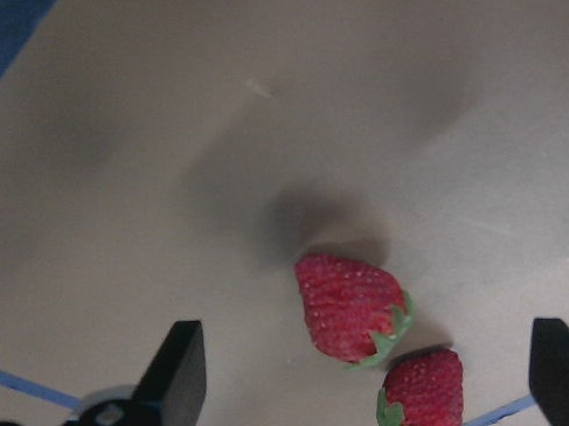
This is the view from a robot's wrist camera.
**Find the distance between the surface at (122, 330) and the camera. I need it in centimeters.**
Roughly 22.0cm

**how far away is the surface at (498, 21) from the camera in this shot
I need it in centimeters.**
Roughly 13.9cm

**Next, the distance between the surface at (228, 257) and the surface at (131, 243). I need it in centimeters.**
Roughly 3.3cm

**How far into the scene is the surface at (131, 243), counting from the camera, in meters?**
Roughly 0.189m

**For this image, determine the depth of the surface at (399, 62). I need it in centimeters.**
Roughly 14.7cm

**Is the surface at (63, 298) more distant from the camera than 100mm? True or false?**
True

